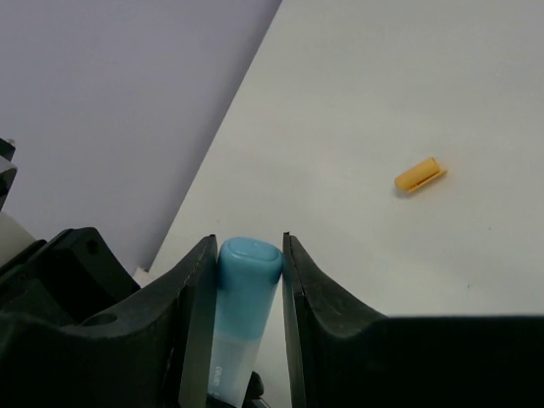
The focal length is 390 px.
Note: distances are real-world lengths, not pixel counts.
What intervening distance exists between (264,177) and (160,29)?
256 millimetres

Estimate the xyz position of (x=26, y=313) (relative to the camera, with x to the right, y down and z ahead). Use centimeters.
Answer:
(-10.1, 4.5, 15.8)

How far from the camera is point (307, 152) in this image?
0.465m

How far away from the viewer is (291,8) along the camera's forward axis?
583mm

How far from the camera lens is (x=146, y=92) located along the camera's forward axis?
54.5cm

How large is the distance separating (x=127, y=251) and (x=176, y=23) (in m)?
0.347

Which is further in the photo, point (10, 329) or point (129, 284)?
point (129, 284)

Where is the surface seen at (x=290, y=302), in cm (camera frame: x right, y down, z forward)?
(0.5, 2.5, 10.0)

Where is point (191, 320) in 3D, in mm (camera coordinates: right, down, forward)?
(-17, 24, 80)

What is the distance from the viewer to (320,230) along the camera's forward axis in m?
0.416

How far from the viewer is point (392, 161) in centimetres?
38.4

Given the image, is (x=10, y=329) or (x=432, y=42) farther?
(x=432, y=42)

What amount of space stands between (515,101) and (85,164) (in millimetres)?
502

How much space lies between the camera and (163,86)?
0.558 metres

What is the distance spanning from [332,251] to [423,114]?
0.162 metres

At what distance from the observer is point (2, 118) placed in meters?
0.450

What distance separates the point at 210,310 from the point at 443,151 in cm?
30.8

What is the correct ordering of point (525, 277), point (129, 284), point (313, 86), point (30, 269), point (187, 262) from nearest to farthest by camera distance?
point (187, 262) < point (30, 269) < point (129, 284) < point (525, 277) < point (313, 86)

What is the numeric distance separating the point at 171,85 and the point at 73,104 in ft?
0.457

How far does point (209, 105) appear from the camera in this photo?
612 mm

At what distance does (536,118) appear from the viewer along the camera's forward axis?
31.0cm

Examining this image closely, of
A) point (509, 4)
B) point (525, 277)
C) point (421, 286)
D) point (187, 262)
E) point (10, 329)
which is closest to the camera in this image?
point (10, 329)

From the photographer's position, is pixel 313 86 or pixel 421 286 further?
pixel 313 86
